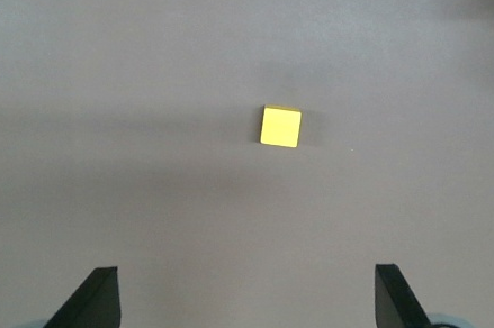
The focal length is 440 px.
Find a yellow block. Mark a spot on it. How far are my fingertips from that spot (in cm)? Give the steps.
Where the fingertips would meet: at (247, 273), depth: about 16.4 cm
Yellow block: at (280, 127), depth: about 59.0 cm
Forward = object depth - fingertip depth = 59.0 - 16.4 = 42.6 cm
Right of the fingertips: about 1.7 cm
Down from the fingertips: about -4.3 cm
Total distance = sqrt(forward^2 + right^2 + down^2) = sqrt(42.6^2 + 1.7^2 + (-4.3)^2) = 42.9 cm
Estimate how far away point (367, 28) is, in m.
0.617
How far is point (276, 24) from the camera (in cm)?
61.7
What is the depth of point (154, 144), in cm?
64.4
